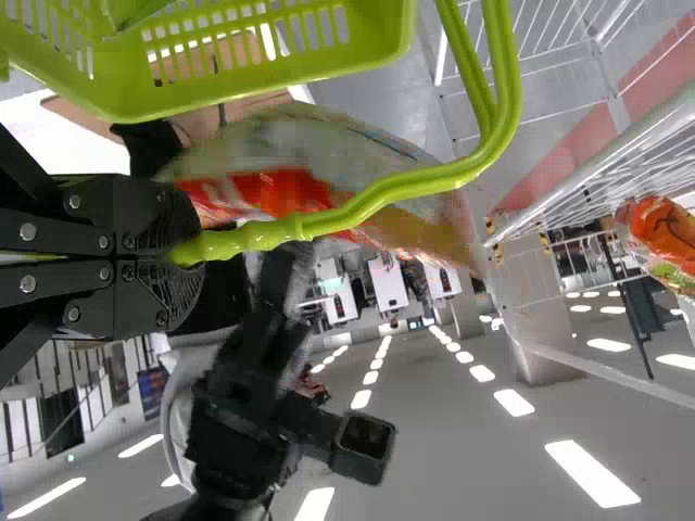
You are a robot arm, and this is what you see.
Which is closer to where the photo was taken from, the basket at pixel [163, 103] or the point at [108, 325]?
The point at [108, 325] is in front.
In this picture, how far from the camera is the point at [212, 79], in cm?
It's 34.4 centimeters away.
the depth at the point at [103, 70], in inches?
Estimated at 12.6 inches.
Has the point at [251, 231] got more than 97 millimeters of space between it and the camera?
yes
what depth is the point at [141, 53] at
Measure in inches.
Approximately 13.4 inches.
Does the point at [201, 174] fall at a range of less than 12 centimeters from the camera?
no
